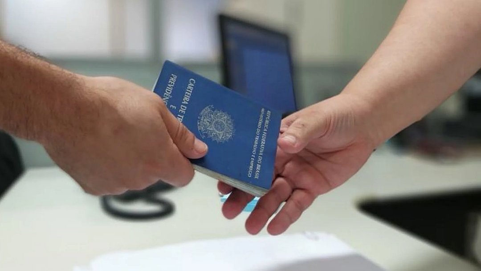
(1) Set the gripper width for the blue booklet seen at (223, 128): how wide is it, in cm? Tell me briefly.
Solution: Around 8.8 cm, I'd say.
(2) I'd like the distance from the camera to the blue booklet seen at (223, 128). Answer in cm. Tell me briefly.
Solution: Approximately 68.2 cm.
